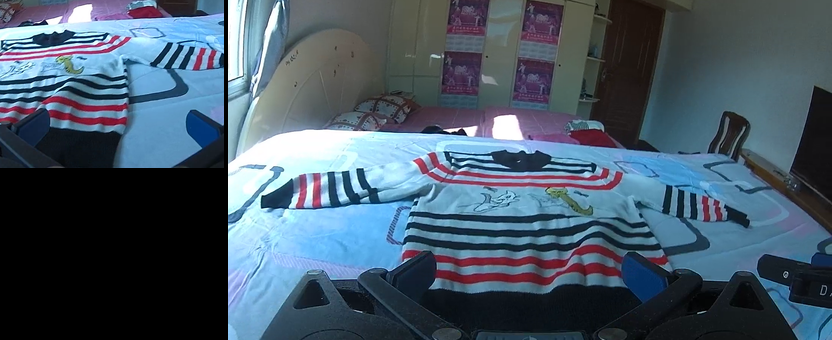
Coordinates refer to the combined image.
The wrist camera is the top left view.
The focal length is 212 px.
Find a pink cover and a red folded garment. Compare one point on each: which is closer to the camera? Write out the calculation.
Pink cover: pixel (93, 9), depth ~ 198.1 cm
Red folded garment: pixel (145, 12), depth ~ 174.7 cm
Depths: 174.7 < 198.1
Closer: red folded garment
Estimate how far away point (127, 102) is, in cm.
41.5
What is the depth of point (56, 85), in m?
0.46
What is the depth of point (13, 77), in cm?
48.7
